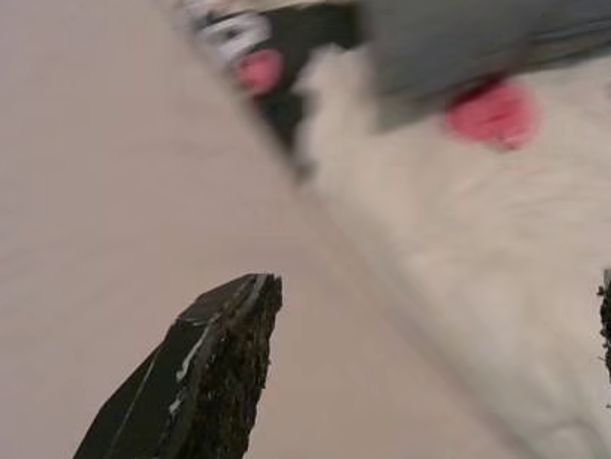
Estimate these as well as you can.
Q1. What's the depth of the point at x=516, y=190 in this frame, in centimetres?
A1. About 41.8 centimetres.

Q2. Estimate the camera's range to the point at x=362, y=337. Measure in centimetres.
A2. About 42.0 centimetres.

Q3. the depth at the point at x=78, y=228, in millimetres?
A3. About 507 millimetres.

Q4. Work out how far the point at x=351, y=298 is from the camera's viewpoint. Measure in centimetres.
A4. About 43.5 centimetres.

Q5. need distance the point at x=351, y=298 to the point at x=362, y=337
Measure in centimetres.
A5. About 3.0 centimetres.

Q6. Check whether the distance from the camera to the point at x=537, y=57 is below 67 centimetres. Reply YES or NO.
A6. YES.

